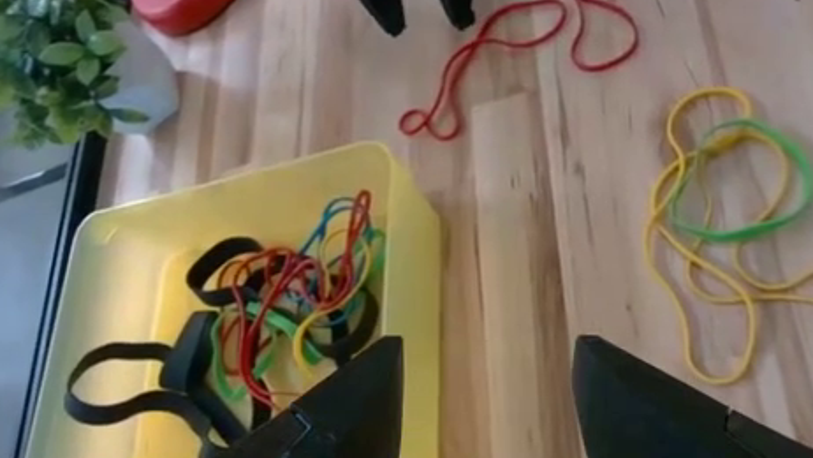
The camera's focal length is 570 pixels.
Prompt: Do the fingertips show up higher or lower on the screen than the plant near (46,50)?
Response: lower

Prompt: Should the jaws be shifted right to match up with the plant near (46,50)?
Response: no

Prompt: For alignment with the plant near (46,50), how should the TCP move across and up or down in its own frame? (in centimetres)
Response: left 28.1 centimetres; up 6.3 centimetres

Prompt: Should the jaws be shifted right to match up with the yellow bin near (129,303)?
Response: no

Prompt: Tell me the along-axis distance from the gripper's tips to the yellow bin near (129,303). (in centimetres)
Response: 28.2 centimetres

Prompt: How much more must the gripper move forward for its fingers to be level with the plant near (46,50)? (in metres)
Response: 0.308 metres

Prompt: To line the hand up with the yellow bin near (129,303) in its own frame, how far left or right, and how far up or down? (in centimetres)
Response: left 24.4 centimetres; down 11.1 centimetres

